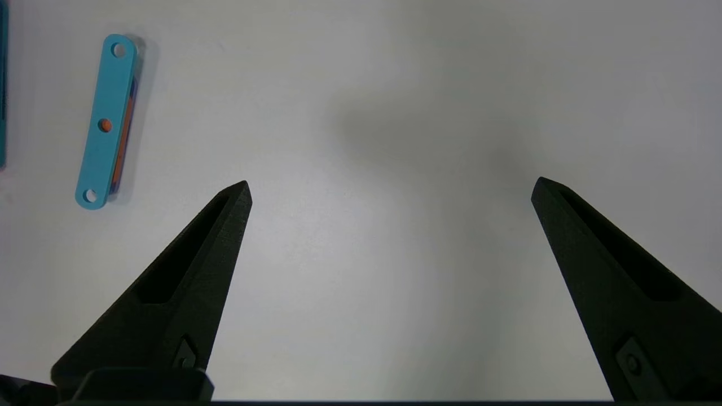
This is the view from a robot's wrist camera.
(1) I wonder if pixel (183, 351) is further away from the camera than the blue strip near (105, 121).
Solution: No
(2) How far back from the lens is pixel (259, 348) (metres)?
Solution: 0.285 metres
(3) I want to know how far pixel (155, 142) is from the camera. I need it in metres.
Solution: 0.259 metres
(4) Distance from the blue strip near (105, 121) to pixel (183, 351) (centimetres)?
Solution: 23.8 centimetres
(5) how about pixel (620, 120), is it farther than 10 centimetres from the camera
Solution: Yes
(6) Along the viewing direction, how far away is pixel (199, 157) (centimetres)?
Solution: 26.2 centimetres
